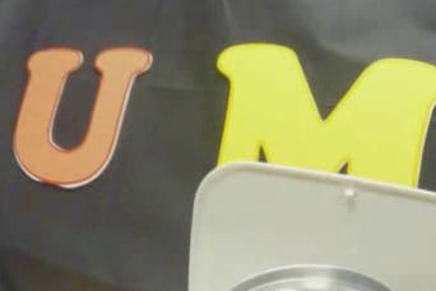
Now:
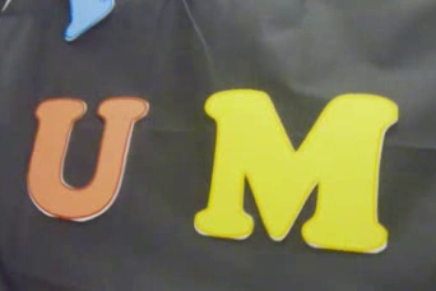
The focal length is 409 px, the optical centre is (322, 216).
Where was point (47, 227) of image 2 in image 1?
[32, 192]
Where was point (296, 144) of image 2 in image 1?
[324, 112]
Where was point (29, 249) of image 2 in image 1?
[12, 215]
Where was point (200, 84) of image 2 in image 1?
[214, 36]
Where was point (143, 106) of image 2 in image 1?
[146, 58]
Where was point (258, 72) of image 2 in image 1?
[283, 25]
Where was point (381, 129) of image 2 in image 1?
[429, 103]
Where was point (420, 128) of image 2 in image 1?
out of view
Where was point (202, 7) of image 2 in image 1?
out of view
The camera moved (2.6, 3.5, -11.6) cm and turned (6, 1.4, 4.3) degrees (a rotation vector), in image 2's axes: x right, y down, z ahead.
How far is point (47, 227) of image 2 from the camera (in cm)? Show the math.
Same point in image 1: (32, 192)
Lens distortion: too large to triangulate
Depth by eye ≈ 75.8 cm
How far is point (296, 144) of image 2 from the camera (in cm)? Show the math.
Same point in image 1: (324, 112)
Lens distortion: too large to triangulate
Depth by eye ≈ 71.8 cm
